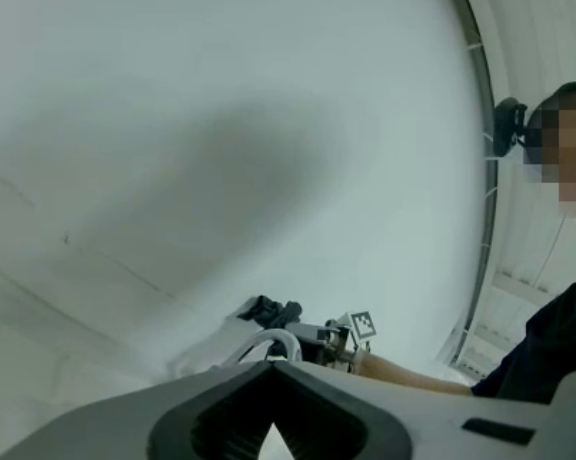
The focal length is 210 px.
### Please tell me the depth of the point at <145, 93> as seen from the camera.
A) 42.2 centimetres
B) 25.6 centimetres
B

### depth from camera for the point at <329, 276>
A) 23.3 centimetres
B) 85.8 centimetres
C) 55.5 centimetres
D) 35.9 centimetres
C

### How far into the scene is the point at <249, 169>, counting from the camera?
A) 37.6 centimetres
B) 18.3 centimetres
A

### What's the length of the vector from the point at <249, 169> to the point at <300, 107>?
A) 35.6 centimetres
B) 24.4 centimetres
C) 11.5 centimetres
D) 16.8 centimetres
D

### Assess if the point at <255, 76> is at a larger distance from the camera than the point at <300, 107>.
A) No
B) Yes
A

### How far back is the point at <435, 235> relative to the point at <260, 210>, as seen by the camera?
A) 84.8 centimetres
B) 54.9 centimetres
B

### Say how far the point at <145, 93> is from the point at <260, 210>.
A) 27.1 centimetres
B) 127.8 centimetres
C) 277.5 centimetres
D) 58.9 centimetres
A

